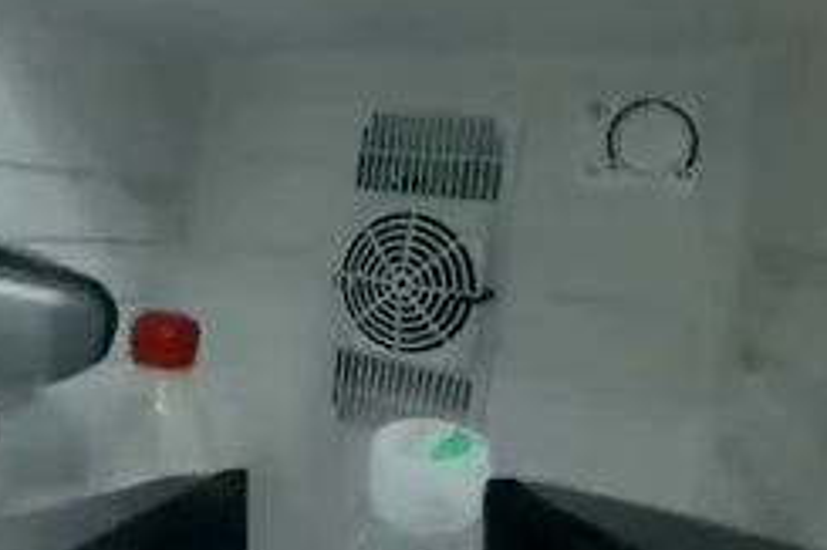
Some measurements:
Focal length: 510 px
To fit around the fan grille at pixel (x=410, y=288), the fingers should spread 0.082 metres.
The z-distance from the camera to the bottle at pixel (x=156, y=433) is 0.207 metres.
